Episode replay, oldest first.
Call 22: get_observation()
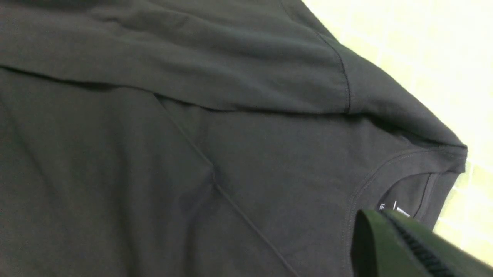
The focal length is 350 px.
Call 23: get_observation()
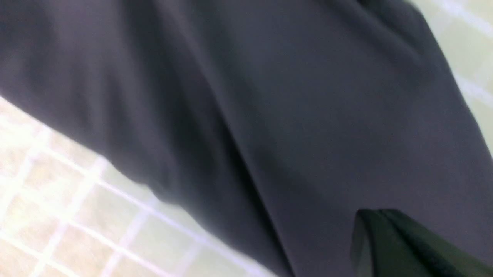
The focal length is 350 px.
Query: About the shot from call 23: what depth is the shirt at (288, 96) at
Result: 21.5 centimetres
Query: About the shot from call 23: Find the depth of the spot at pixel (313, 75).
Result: 21.4 centimetres
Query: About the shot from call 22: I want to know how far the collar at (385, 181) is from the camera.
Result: 35.9 centimetres
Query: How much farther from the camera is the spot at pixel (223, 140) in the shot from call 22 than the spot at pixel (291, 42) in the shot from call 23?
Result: 10.9 centimetres
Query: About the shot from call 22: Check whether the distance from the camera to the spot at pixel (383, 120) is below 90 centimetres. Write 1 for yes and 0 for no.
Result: 1
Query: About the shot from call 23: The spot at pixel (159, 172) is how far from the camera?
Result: 22.6 centimetres
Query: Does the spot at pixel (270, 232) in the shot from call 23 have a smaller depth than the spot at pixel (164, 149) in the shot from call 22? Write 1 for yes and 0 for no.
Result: 1
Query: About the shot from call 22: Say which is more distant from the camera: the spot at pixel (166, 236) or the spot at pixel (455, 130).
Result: The spot at pixel (455, 130)
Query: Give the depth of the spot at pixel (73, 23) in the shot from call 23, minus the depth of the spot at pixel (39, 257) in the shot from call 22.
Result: -3.5 centimetres
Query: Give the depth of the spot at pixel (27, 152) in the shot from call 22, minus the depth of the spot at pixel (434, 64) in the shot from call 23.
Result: 5.2 centimetres
